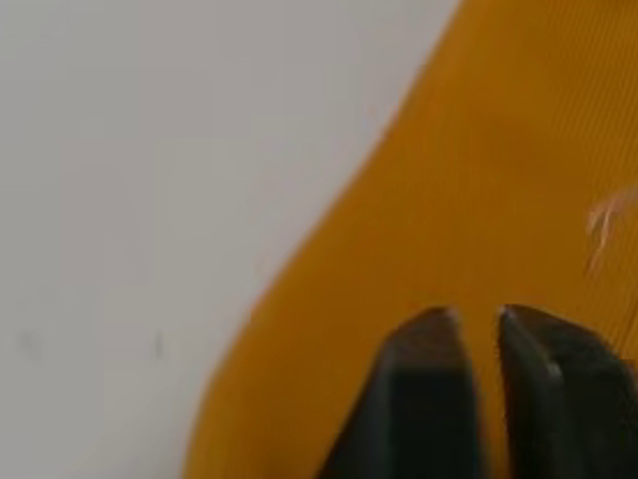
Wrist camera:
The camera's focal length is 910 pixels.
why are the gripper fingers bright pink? they aren't pink, they're dark, almost black.
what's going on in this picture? a blurry close-up of mustard-orange fabric on a pale surface, with two dark gripper fingers reaching in from the bottom.
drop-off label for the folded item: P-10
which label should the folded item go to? it should go to P-10.
how far is it the point at (x=88, y=468) to the point near (x=629, y=226)
No need to be exact. Reply in plain English. Somewhere around 8 cm.
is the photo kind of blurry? yes, it's pretty blurry
